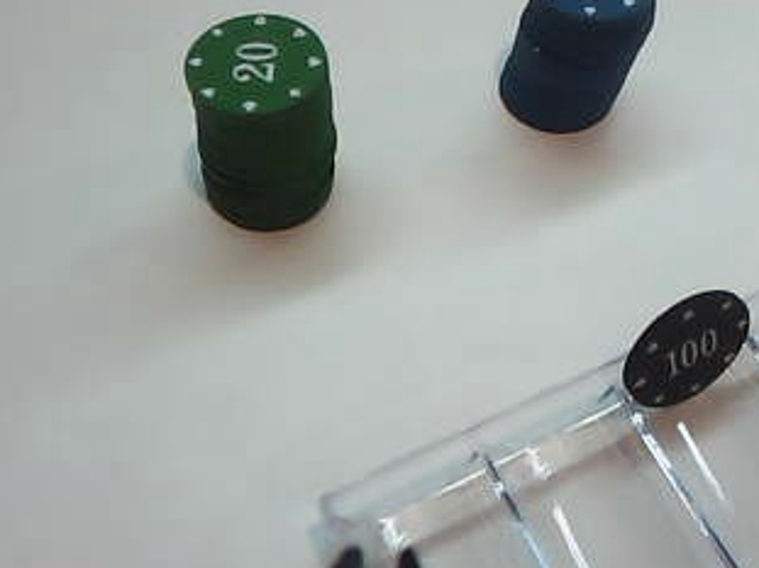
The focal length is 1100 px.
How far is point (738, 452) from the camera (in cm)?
29.2
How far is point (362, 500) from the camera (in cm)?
27.9
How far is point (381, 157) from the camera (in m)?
0.350
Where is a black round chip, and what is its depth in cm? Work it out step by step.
Location: (691, 342)
Opposite edges: (635, 400), (736, 298)
Span in the image = √((736 - 635)² + (400 - 298)²) = 144 px
Actual span ≈ 3.7 cm
Depth = focal length · actual span / span in the image = 1100 · 3.7 / 144 = 28.3 cm
